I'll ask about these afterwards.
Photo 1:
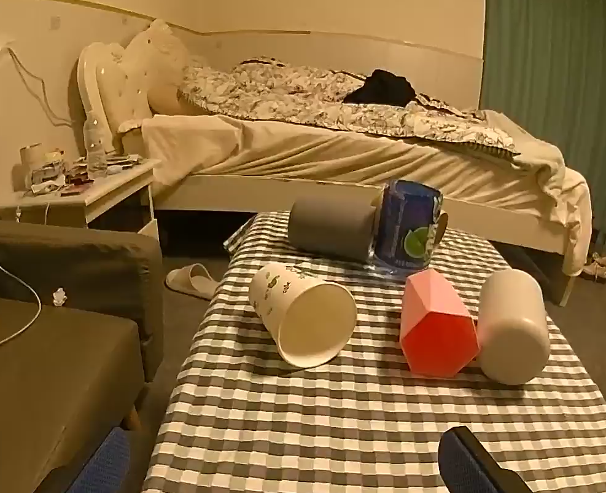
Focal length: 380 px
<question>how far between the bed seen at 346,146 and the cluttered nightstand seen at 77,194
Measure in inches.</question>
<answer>About 35.2 inches</answer>
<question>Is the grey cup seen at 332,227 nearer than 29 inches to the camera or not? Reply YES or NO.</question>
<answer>YES</answer>
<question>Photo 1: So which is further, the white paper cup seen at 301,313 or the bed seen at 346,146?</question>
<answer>The bed</answer>
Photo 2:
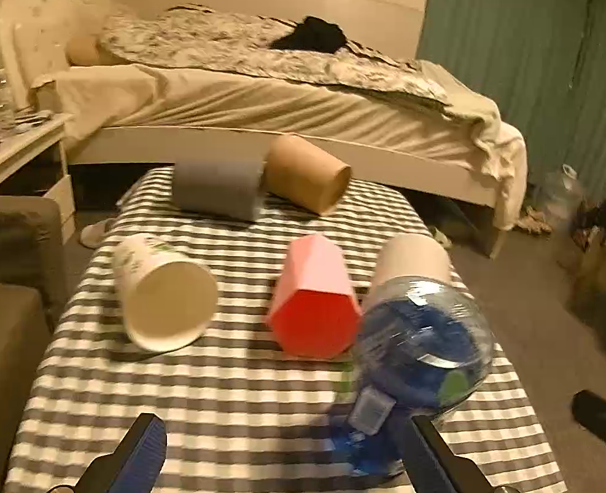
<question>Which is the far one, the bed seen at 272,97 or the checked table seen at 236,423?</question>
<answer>The bed</answer>
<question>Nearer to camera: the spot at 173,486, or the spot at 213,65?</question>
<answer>The spot at 173,486</answer>
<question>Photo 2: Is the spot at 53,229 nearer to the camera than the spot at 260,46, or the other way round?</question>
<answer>The spot at 53,229</answer>
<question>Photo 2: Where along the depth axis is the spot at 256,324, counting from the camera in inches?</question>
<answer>About 11.6 inches</answer>
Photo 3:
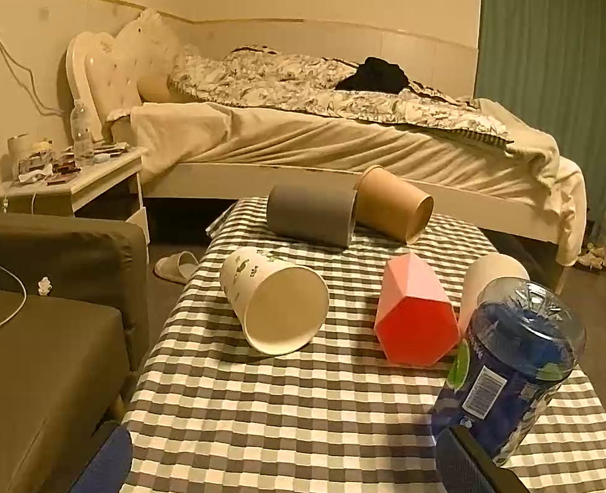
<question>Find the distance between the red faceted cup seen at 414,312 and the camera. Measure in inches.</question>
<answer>About 10.5 inches</answer>
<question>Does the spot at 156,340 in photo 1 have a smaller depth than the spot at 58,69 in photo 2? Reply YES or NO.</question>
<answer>YES</answer>
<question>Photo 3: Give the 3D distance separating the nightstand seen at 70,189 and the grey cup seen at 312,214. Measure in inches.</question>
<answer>About 28.2 inches</answer>
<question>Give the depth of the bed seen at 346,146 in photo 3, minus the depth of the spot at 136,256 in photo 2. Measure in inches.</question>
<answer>41.9 inches</answer>
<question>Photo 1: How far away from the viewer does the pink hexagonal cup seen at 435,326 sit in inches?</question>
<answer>About 10.9 inches</answer>
